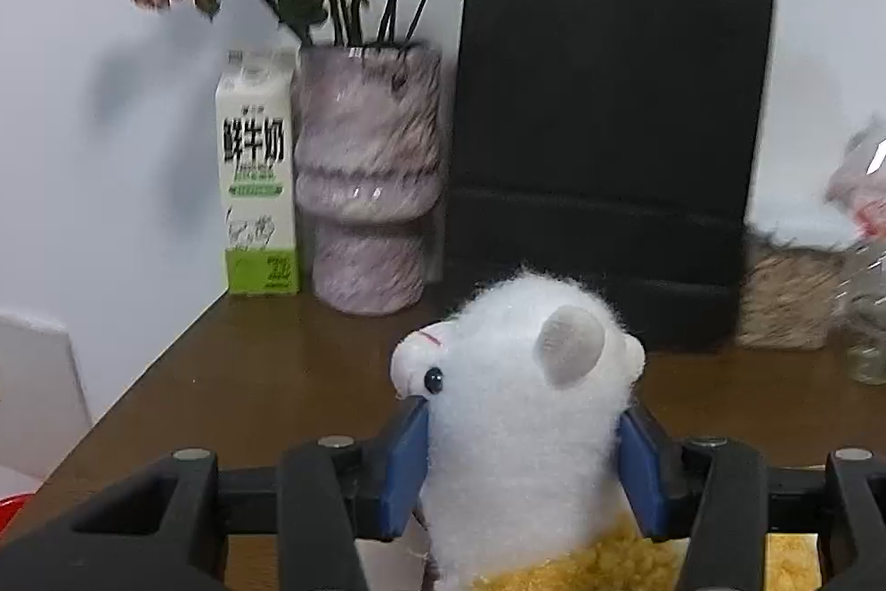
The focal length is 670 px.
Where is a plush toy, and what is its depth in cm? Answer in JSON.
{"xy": [527, 378], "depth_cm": 13.6}
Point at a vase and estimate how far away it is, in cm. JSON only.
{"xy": [369, 141], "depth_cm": 53.5}
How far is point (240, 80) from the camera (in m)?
0.56
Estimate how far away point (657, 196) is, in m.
0.55
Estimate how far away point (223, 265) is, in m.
0.72
